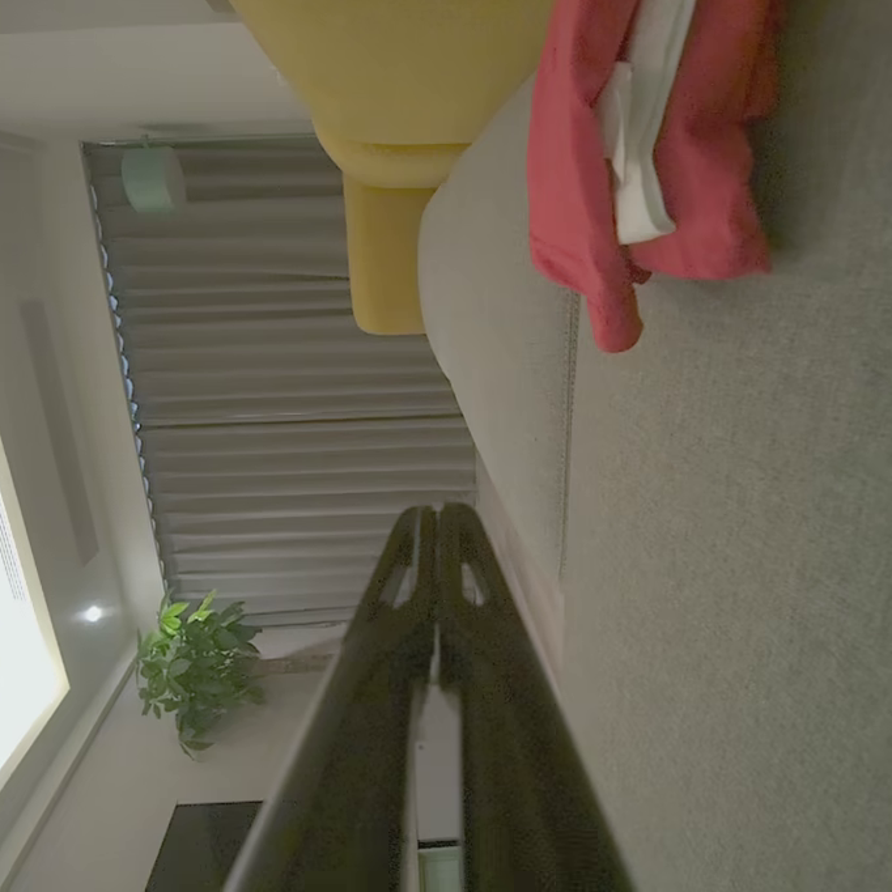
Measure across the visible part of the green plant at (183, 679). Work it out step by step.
Real size ≈ 74.7 cm
Edge pixels: (143, 713), (248, 625)
Size in pixels = sqrt((248 - 143)^2 + (713 - 625)^2) = 137 px
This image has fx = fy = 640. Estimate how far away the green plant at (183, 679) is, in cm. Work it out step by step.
Depth = focal length * real size / size in pixels = 640 * 74.7 / 137 = 349.0 cm
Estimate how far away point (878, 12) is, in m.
0.142
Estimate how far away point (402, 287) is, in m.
2.772
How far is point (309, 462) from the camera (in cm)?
395.5
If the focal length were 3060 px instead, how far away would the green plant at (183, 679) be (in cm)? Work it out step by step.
Depth = focal length * real size / size in pixels = 3060 * 74.7 / 137 = 1668.5 cm
